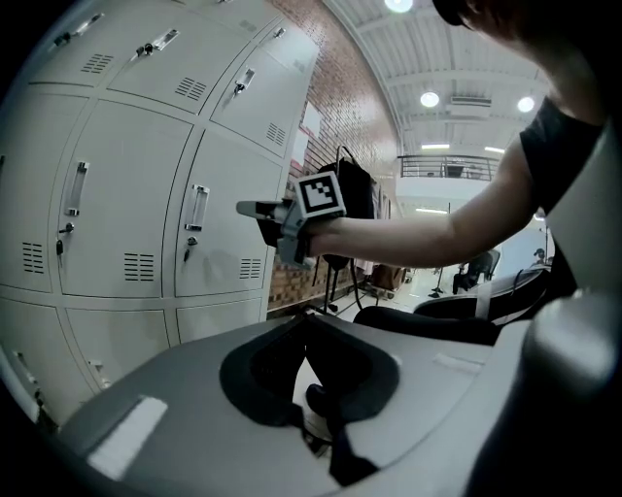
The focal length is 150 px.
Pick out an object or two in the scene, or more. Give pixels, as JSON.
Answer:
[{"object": "lockers", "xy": [126, 223]}]

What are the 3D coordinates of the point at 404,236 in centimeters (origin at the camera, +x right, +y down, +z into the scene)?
(13.8, -1.7, 19.9)

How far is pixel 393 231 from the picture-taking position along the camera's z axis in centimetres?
20.4

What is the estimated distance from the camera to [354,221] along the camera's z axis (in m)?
0.216

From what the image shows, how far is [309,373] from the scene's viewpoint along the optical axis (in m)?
0.805

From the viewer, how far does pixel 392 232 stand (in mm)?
204

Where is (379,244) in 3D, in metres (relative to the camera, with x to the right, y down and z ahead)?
(0.100, -0.005, 0.207)

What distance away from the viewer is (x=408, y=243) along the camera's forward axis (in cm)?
19.7

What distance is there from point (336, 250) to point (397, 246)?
0.093m

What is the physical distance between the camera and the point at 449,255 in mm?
180

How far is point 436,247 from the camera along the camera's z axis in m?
0.184

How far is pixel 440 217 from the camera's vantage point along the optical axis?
0.187 metres
